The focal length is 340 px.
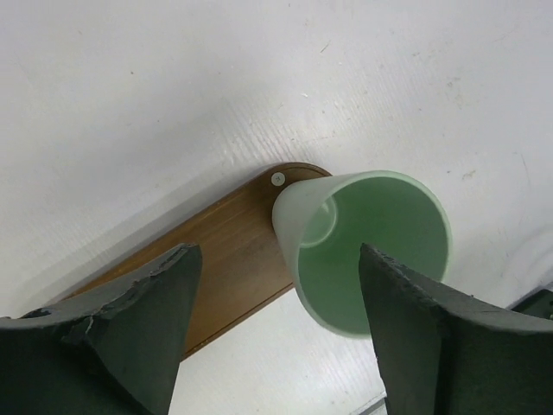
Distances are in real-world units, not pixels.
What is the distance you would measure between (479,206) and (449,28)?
0.179 meters

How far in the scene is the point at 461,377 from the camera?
6.4 centimetres

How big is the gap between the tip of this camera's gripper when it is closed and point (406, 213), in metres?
0.090

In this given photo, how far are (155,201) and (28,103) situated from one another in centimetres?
12.0

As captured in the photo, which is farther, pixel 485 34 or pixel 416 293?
pixel 485 34

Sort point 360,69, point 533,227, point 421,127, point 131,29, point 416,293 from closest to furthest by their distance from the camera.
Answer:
point 416,293 < point 131,29 < point 360,69 < point 421,127 < point 533,227

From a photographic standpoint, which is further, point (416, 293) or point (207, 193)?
point (207, 193)

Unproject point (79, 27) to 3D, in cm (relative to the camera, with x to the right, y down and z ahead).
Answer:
(-15.3, -14.2, 25.9)

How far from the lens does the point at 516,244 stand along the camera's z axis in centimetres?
37.3

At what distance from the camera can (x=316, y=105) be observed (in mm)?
305

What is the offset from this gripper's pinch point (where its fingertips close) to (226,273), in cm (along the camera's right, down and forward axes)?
(-4.2, 3.5, 13.6)

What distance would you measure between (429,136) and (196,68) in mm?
228

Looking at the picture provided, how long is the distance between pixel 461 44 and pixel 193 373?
408 mm

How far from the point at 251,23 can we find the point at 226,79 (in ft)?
0.167

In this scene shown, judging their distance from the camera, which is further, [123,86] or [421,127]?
[421,127]

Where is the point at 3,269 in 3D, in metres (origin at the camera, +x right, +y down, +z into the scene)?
(-0.224, 0.048, 0.275)

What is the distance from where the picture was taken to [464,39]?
323 millimetres

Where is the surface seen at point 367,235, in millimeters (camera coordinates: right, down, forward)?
(67, 18, 251)

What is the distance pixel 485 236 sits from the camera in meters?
0.363

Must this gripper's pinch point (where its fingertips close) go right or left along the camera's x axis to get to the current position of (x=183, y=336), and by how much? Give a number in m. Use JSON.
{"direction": "left", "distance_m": 0.037}

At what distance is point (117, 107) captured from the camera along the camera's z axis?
273mm

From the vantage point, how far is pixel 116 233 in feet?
0.944

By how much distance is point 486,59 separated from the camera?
33.1 centimetres

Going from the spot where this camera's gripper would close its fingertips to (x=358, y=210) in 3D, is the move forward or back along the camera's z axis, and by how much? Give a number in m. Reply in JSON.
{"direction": "forward", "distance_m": 0.116}

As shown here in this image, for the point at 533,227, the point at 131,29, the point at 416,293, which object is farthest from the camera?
the point at 533,227

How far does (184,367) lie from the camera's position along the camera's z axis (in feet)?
1.043

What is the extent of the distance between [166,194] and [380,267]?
0.221m
